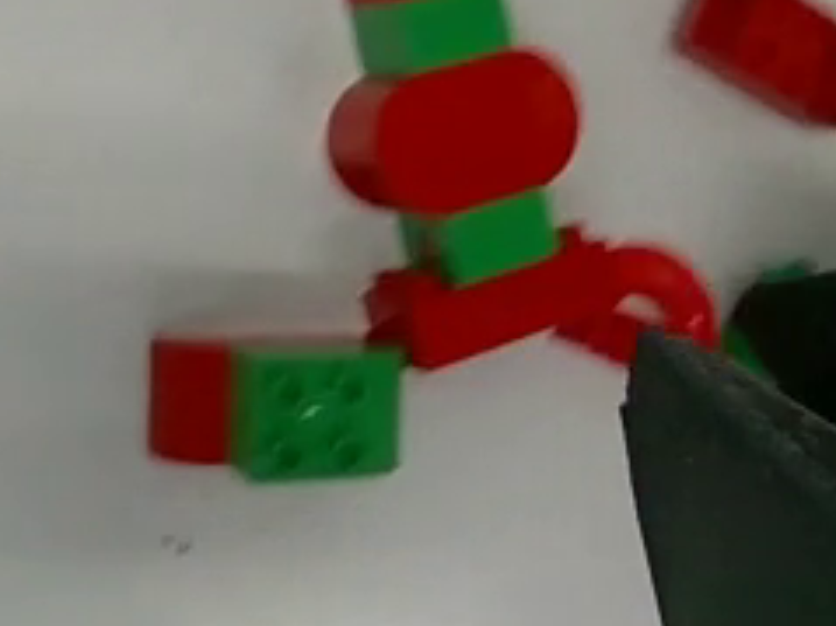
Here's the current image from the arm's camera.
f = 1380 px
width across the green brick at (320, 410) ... 4.2 centimeters.
